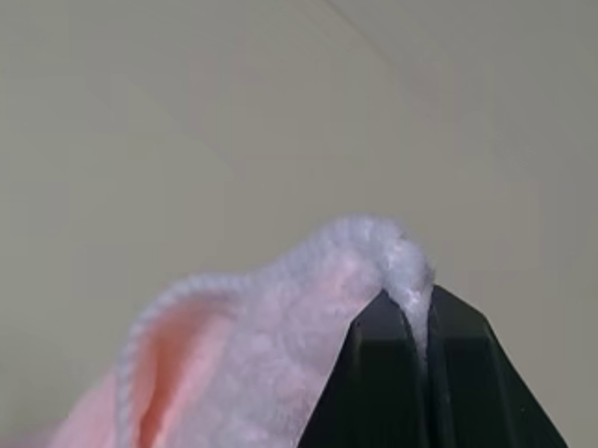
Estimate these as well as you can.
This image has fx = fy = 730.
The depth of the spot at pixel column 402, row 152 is 47.7cm.
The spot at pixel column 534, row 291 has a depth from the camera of 40.8cm.
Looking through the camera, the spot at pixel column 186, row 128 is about 48.3cm away.
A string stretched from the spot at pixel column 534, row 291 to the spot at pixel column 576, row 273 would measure 3.3cm.
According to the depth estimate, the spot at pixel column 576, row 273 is 41.8cm from the camera.
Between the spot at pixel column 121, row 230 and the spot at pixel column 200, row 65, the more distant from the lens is the spot at pixel column 200, row 65.
